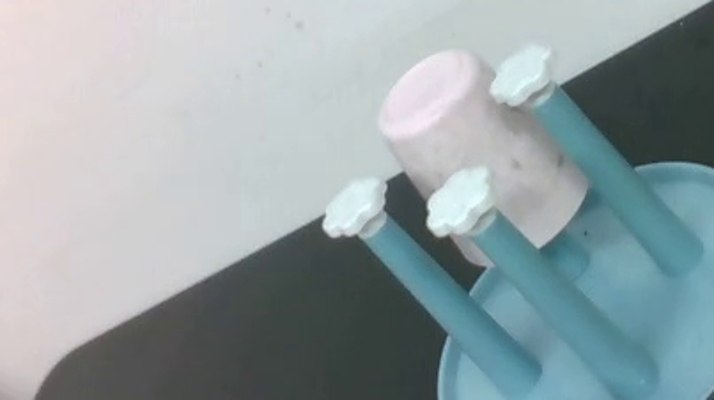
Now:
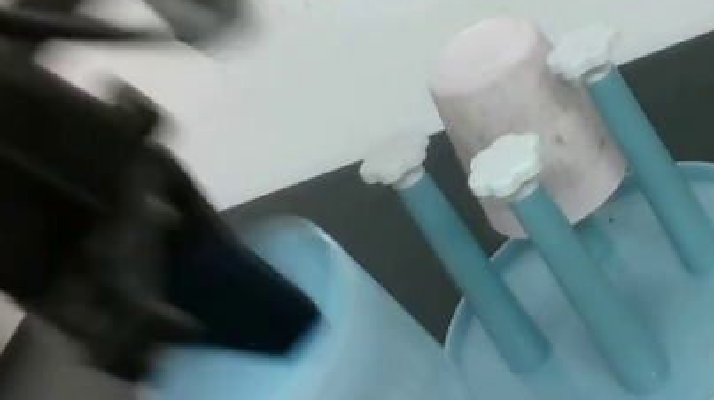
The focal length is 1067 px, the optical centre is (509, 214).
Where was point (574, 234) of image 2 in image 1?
[541, 257]
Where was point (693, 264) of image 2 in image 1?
[668, 266]
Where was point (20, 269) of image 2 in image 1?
moved
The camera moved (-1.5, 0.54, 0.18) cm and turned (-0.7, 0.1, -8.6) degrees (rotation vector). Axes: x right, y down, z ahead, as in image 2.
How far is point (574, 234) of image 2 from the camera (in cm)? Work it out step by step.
Same point in image 1: (541, 257)
Lens distortion: small
Without the rotation = (541, 257) rotated by (0.7, -0.1, 8.6) degrees = (533, 248)
Parallax in x = 533 − 574 = -41 px
Pixels from centre = 533 − 509 = 24 px
Depth = (focal length × move right − pixels from centre × move ahead) ÷ parallax = (1067 × (-1.5) − 24 × 0.18) ÷ (-41) = (-1600.5 − 4.32) ÷ (-41) = -1604.82 ÷ (-41) = 39.1 cm
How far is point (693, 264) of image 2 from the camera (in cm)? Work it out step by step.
Same point in image 1: (668, 266)
Lens distortion: small
Without the rotation = (668, 266) rotated by (0.7, -0.1, 8.6) degrees = (657, 276)
Parallax in x = 657 − 693 = -36 px
Pixels from centre = 657 − 509 = 148 px
Depth = (focal length × move right − pixels from centre × move ahead) ÷ parallax = (1067 × (-1.5) − 148 × 0.18) ÷ (-36) = (-1600.5 − 26.64) ÷ (-36) = -1627.14 ÷ (-36) = 45.2 cm
